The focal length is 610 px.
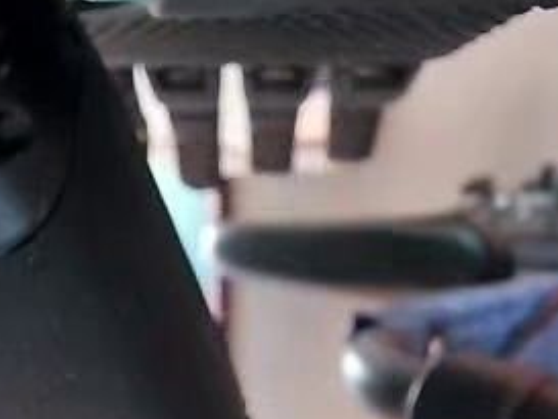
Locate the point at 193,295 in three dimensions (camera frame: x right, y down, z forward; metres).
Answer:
(-0.011, 0.010, 0.073)

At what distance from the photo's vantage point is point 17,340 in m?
0.058

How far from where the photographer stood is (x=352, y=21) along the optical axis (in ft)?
0.283

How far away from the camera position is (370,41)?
93mm

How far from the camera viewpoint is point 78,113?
6.3 cm

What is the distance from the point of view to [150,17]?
0.292 feet

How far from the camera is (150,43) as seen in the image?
10.0 cm

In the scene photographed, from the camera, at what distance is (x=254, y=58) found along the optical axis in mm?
105

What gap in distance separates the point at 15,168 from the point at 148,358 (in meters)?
0.025

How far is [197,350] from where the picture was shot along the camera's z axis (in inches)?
2.83

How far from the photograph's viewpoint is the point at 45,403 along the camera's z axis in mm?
61

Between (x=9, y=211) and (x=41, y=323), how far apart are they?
1.2cm

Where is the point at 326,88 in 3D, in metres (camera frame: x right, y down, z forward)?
(0.011, -0.031, 0.167)

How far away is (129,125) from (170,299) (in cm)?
2.1

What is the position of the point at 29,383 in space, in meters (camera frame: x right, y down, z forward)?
(-0.026, 0.018, 0.060)
